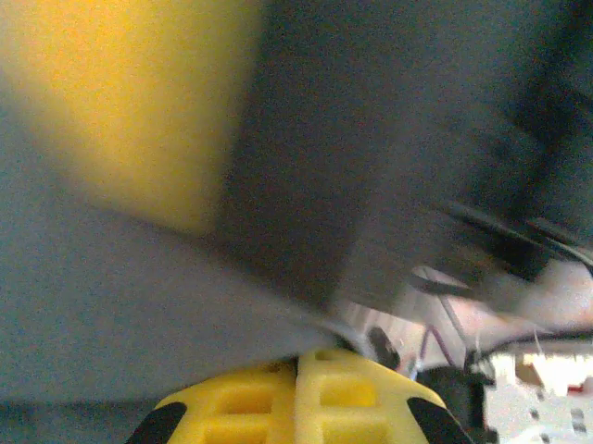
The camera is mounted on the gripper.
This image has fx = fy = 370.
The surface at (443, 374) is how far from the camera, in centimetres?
37.6 centimetres.
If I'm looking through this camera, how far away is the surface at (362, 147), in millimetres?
42 millimetres.
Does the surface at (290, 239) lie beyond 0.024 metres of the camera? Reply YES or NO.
YES.
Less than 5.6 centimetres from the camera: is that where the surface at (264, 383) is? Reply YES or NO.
NO.
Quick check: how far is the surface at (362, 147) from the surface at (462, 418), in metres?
0.385 metres.
